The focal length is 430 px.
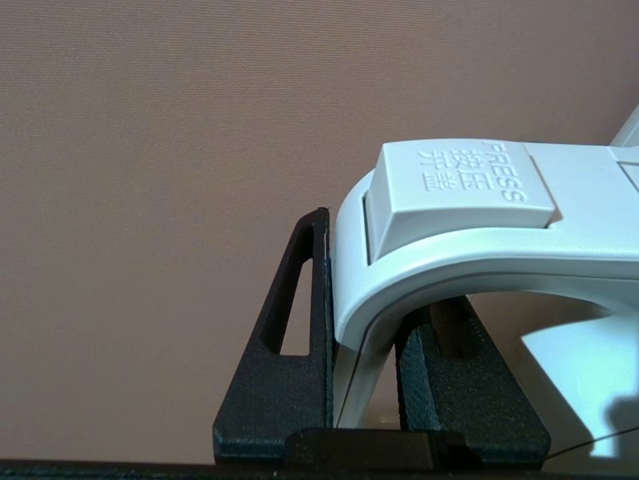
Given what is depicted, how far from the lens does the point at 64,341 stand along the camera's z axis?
0.338 meters

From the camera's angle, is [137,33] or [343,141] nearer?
[137,33]

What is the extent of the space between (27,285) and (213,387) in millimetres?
176

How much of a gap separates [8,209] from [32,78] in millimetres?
88

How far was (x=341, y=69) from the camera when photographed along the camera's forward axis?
31.9 cm

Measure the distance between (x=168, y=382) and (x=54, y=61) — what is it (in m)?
0.264

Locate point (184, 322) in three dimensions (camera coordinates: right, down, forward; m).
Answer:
(-0.112, 0.068, 0.359)

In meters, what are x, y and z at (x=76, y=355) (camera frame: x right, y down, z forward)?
(-0.195, 0.093, 0.346)

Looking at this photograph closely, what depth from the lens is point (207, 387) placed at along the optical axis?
1.296ft

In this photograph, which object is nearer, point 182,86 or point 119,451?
point 182,86

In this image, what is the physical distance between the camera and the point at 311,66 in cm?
31.3

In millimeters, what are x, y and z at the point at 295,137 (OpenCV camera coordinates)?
(-18, -78, 329)

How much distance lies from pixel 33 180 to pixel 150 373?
0.182 m

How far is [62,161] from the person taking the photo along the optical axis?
0.943 ft

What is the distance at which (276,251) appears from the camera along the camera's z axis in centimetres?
35.9

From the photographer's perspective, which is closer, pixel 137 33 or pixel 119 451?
pixel 137 33

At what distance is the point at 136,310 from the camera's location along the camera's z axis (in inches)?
13.50

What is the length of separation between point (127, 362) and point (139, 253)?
102 mm

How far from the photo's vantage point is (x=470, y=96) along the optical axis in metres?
0.327

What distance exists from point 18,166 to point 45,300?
10.0 cm

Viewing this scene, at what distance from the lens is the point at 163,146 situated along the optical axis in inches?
11.94
